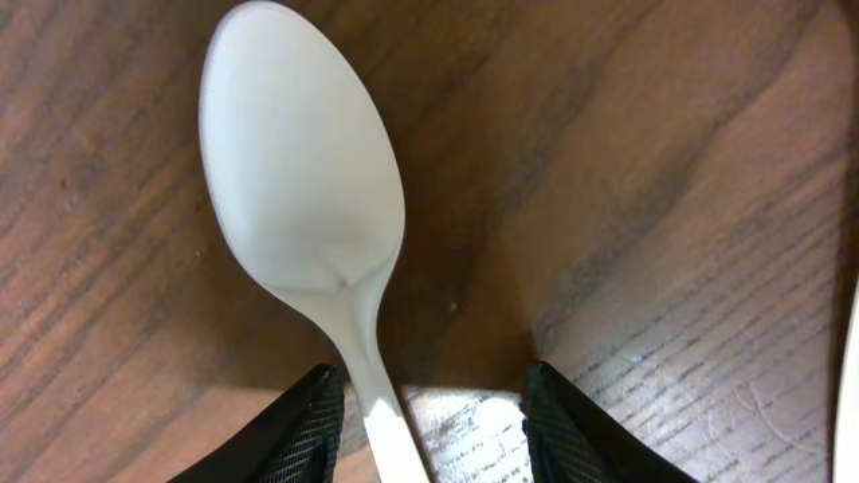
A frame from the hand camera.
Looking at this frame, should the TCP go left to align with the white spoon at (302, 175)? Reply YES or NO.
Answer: YES
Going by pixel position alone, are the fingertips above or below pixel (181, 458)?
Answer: above
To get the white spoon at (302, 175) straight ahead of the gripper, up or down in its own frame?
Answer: up
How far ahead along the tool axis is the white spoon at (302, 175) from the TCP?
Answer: 1.4 cm
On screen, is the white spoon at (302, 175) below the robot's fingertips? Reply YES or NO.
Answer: NO
